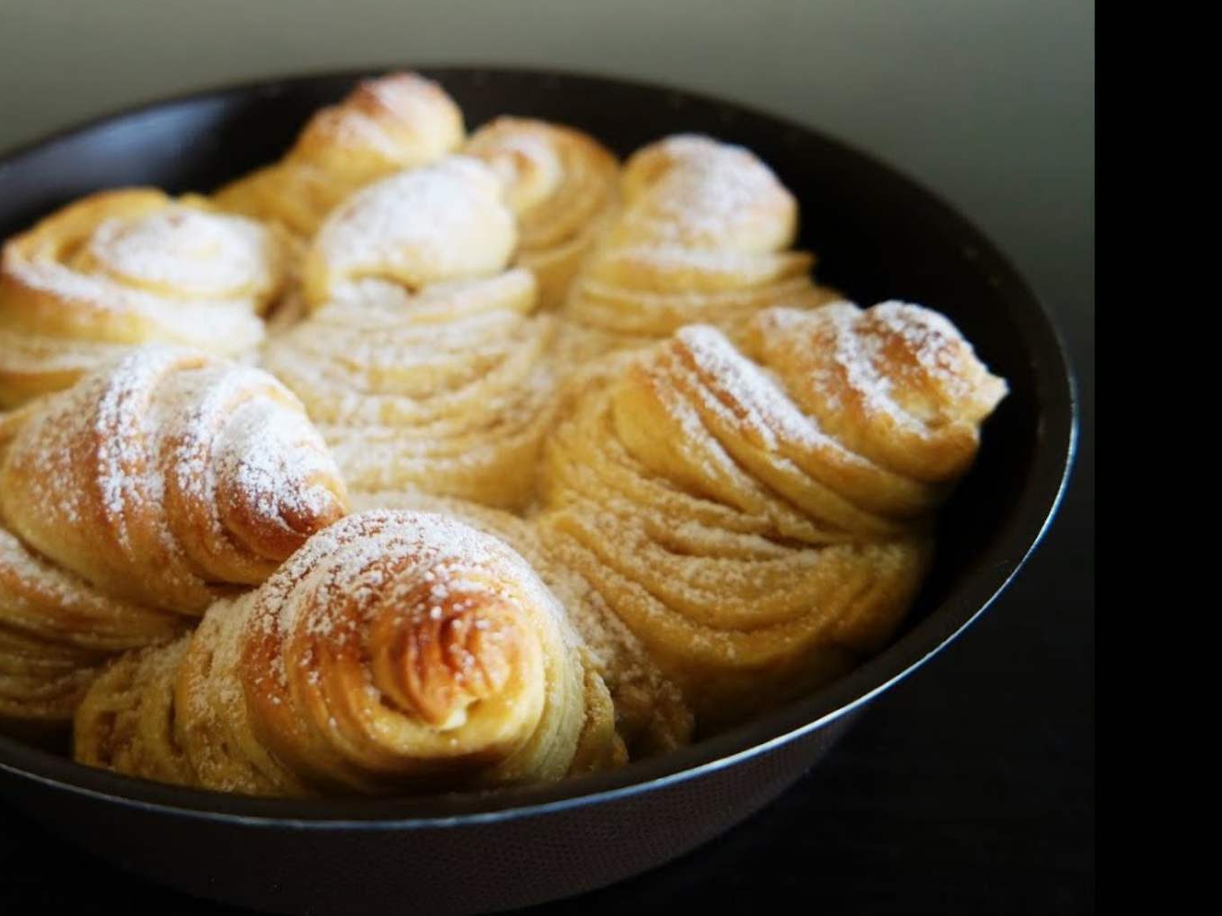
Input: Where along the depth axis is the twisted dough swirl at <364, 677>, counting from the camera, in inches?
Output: Approximately 12.7 inches.
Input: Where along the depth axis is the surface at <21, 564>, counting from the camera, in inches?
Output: Approximately 15.5 inches.
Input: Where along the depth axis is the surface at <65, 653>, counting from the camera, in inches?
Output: Approximately 15.5 inches.
